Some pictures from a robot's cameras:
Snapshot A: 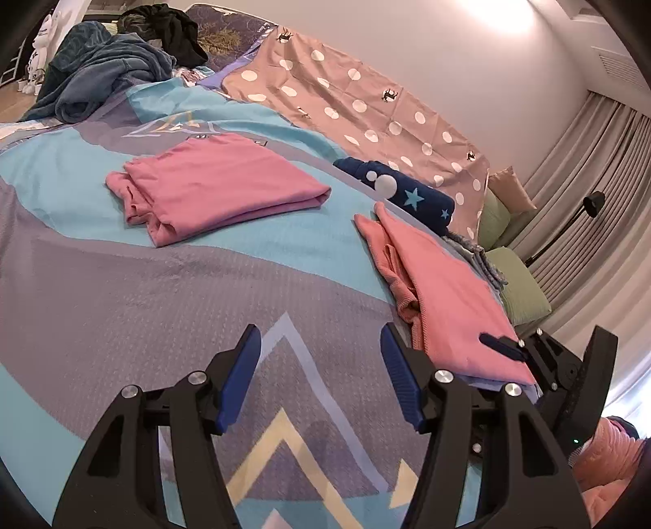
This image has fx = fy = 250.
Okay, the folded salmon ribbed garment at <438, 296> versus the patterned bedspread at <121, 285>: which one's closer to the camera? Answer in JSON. {"answer": "patterned bedspread"}
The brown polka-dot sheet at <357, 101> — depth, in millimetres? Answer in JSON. {"answer_mm": 948}
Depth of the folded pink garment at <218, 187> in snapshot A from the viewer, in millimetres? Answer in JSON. {"answer_mm": 245}
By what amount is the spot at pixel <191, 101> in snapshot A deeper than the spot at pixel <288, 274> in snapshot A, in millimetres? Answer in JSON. {"answer_mm": 297}
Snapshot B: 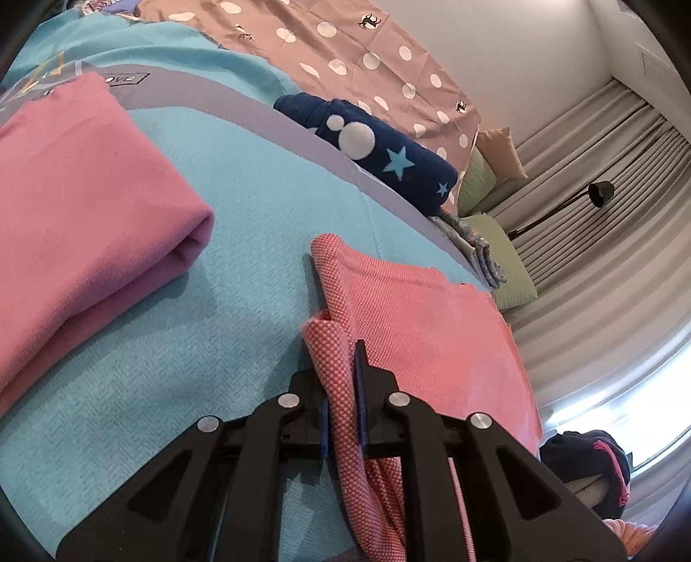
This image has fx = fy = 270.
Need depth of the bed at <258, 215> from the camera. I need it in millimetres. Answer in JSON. {"answer_mm": 127}
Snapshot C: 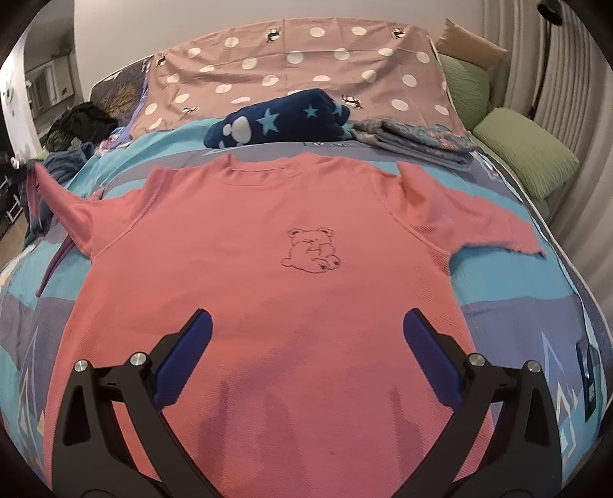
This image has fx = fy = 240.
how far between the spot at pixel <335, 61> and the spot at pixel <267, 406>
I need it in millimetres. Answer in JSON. {"answer_mm": 1096}
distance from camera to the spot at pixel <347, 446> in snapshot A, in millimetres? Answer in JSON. {"answer_mm": 114}
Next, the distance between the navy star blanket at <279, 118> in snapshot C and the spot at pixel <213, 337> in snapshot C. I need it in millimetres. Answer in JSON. {"answer_mm": 416}
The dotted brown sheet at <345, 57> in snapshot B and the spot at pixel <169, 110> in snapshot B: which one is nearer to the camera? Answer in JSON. {"answer": "spot at pixel <169, 110> in snapshot B"}
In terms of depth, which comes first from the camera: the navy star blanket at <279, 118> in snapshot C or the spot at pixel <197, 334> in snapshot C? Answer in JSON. {"answer": "spot at pixel <197, 334> in snapshot C"}
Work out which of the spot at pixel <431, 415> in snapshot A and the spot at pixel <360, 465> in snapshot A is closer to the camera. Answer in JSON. {"answer": "spot at pixel <431, 415> in snapshot A"}
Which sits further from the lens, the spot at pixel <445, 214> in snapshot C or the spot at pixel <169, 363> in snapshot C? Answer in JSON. {"answer": "spot at pixel <445, 214> in snapshot C"}
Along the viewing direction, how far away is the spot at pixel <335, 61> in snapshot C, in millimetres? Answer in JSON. {"answer_mm": 772}
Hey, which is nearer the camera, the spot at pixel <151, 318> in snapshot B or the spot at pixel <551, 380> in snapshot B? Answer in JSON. {"answer": "spot at pixel <151, 318> in snapshot B"}
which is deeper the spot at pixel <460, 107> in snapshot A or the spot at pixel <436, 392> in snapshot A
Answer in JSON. {"answer": "spot at pixel <460, 107> in snapshot A"}
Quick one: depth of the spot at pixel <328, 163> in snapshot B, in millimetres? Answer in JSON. {"answer_mm": 233}
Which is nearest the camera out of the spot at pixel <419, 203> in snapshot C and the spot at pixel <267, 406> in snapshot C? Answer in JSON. {"answer": "spot at pixel <267, 406> in snapshot C"}
